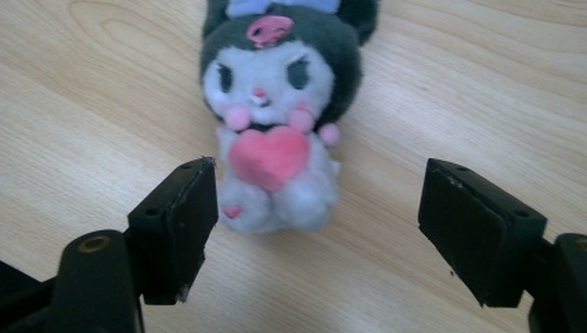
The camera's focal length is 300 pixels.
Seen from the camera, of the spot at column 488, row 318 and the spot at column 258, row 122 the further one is the spot at column 488, row 318.
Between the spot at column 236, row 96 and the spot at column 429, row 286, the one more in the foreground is the spot at column 236, row 96.
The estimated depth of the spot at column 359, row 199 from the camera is 163 millimetres.
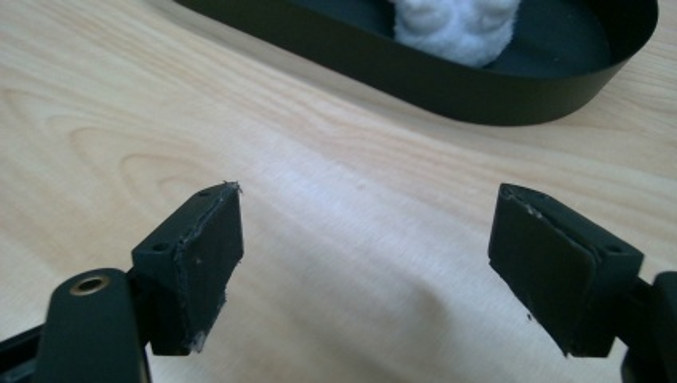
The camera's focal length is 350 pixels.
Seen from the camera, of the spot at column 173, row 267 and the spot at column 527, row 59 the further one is the spot at column 527, row 59.
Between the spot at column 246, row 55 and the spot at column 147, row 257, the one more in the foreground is the spot at column 147, row 257.
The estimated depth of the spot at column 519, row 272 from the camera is 85 millimetres.
